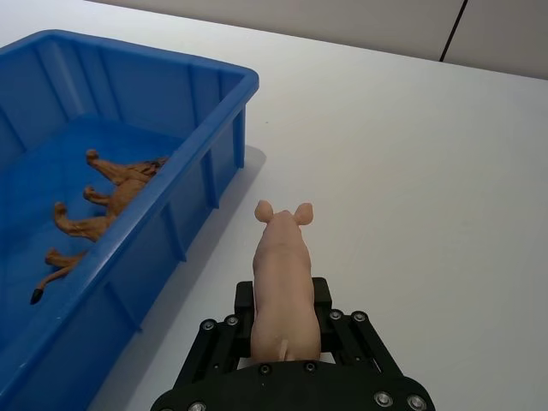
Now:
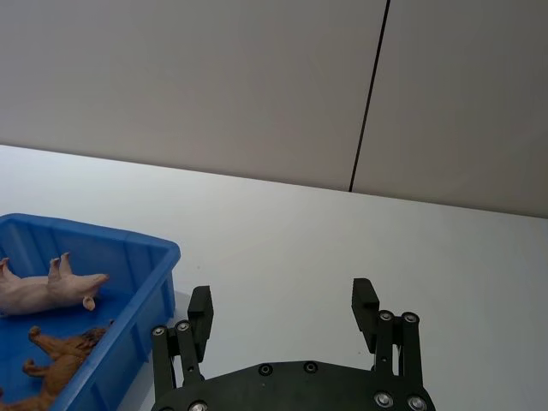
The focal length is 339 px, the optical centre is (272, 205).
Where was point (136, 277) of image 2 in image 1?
[200, 118]
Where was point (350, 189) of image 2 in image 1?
[441, 59]
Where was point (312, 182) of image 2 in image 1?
[393, 49]
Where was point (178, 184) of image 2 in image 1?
[235, 40]
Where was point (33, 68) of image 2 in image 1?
out of view
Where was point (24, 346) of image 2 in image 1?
[80, 180]
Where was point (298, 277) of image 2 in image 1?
[384, 143]
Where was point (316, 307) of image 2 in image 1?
[408, 174]
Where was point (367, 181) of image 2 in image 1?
[465, 48]
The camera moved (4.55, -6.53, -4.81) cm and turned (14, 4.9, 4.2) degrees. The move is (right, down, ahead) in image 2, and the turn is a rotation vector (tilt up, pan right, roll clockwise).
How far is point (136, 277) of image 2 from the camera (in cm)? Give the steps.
Same point in image 1: (200, 118)
Lens distortion: small
With the camera's turn undone = (200, 118) rotated by (-14, -4.9, -4.2) degrees = (168, 208)
Disparity in y = 208 − 277 = -69 px
Pixels from centre = 208 − 205 = 3 px
Depth = (focal length × move down − pixels from centre × move ahead) / disparity = (339 × (-6.53) − 3 × (-4.81)) / (-69) = (-2213.67 − (-14.43)) / (-69) = -2199.24 / (-69) = 31.9 cm
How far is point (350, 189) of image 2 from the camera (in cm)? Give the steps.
Same point in image 1: (441, 59)
Lens distortion: small
With the camera's turn undone = (441, 59) rotated by (-14, -4.9, -4.2) degrees = (389, 143)
Disparity in y = 143 − 189 = -46 px
Pixels from centre = 143 − 205 = -62 px
Depth = (focal length × move down − pixels from centre × move ahead) / disparity = (339 × (-6.53) − (-62) × (-4.81)) / (-46) = (-2213.67 − 298.22) / (-46) = -2511.89 / (-46) = 54.6 cm
